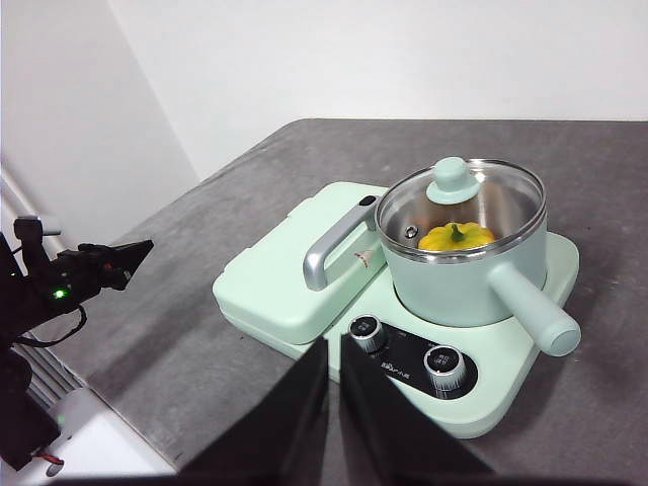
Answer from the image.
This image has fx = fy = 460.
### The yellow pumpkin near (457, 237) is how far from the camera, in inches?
17.4 in

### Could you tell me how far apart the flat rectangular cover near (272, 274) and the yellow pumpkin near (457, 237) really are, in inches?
8.3 in

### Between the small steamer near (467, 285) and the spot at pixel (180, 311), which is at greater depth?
the spot at pixel (180, 311)

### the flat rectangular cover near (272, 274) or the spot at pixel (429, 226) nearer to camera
the spot at pixel (429, 226)

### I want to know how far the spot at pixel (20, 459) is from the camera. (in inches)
20.4 in

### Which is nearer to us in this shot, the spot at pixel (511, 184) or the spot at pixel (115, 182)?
the spot at pixel (511, 184)

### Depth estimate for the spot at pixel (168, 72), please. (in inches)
58.4 in

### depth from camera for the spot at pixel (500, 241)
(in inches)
14.8 in

